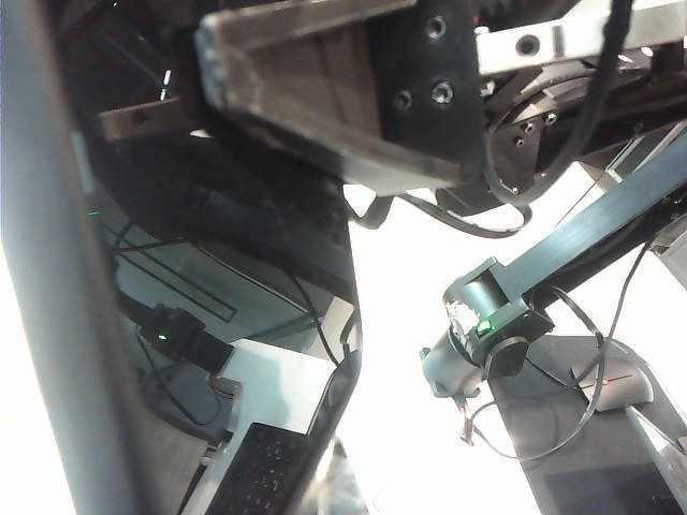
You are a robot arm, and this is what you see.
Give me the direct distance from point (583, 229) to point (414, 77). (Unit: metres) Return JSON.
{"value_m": 0.321}
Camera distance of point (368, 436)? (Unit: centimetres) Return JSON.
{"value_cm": 43.2}
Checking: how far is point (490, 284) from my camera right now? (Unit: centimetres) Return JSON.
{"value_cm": 42.9}
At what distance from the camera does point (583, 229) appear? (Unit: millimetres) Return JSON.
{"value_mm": 378}
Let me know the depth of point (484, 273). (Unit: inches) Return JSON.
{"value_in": 17.1}
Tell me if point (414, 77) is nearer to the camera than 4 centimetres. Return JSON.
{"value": false}
